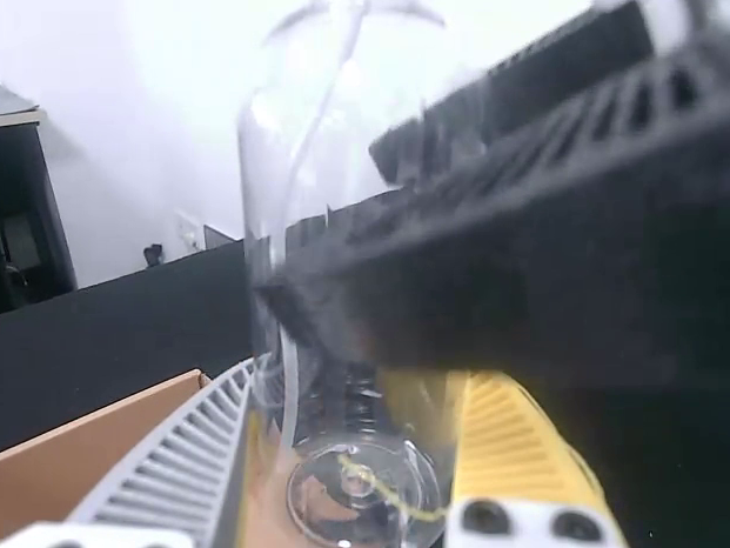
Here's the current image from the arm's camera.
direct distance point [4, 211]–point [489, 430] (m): 1.92
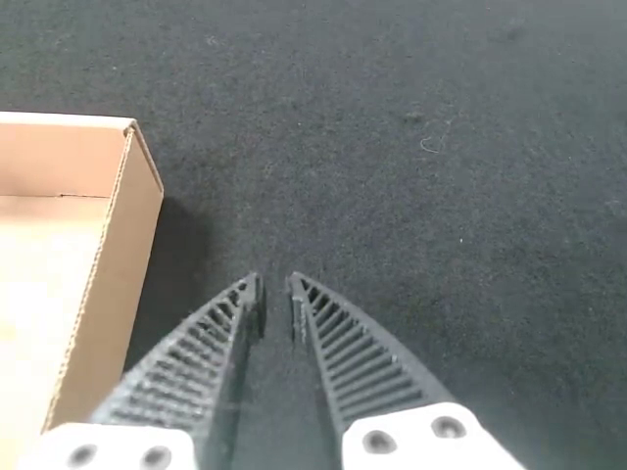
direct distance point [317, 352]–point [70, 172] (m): 0.16
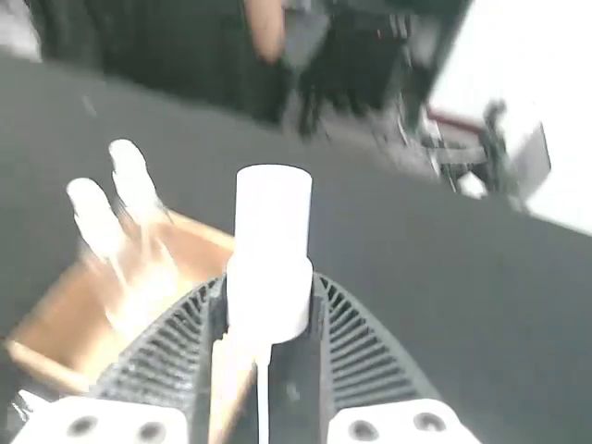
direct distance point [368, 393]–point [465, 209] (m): 0.43
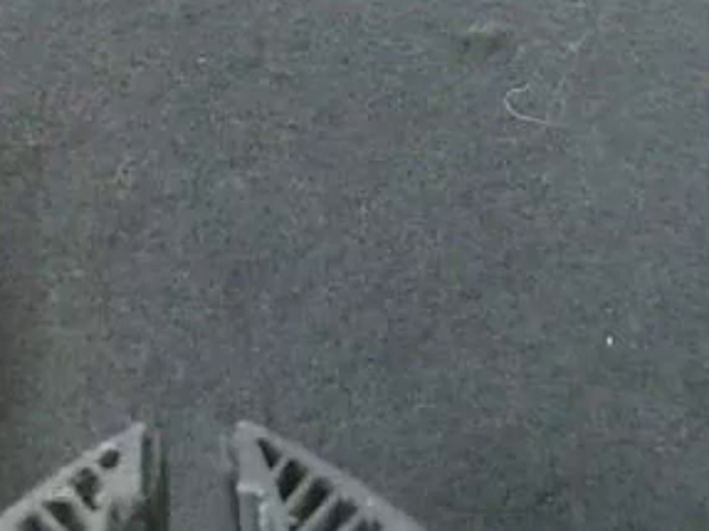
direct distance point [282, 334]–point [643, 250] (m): 0.07
